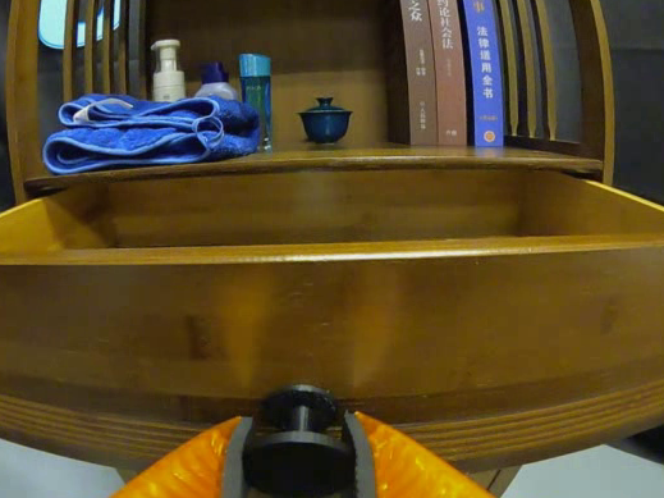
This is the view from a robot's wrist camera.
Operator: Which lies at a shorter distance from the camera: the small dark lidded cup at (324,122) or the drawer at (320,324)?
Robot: The drawer.
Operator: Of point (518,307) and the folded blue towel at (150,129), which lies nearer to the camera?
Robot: Point (518,307).
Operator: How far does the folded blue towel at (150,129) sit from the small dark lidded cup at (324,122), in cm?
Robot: ~26.2 centimetres.
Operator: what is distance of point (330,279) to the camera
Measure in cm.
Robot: ~13.8 centimetres.
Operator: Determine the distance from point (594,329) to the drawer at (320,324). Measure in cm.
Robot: ~11.8 centimetres.
